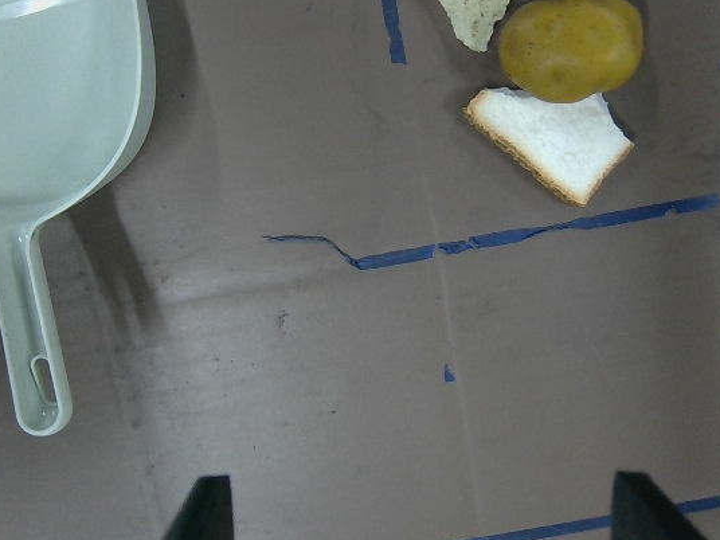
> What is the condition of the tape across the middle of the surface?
Torn and frayed
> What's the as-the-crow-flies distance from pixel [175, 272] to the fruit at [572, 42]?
31.3 cm
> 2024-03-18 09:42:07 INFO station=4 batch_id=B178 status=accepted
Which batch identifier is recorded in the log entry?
B178
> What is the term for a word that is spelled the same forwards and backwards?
Such a word is called a palindrome.
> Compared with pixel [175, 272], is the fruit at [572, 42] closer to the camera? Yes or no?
yes
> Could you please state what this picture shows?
The picture shows a view from above of a pale pan-shaped object and several food-like items on a worn surface marked with blue tape.
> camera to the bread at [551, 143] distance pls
43.0 cm
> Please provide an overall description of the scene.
A brownish-grey surface marked with strips of blue tape holds a pale pan-shaped object with a handle on the left. Towards the upper right are a rounded yellow item, a piece of white bread with a brown crust, and part of a pale, speckled item. Two dark gripper tips are visible at the bottom edge.
